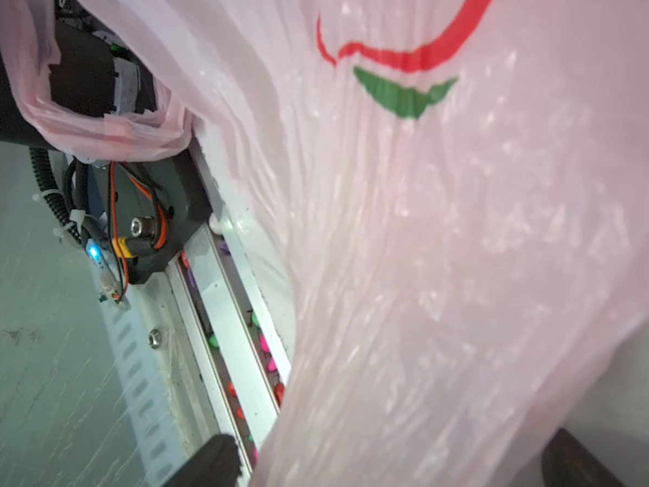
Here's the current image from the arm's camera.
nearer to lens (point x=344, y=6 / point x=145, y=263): Point x=344, y=6.
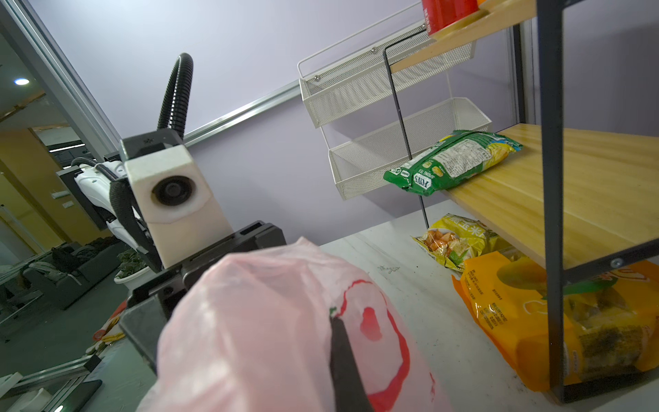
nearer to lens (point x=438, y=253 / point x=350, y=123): Point x=438, y=253.
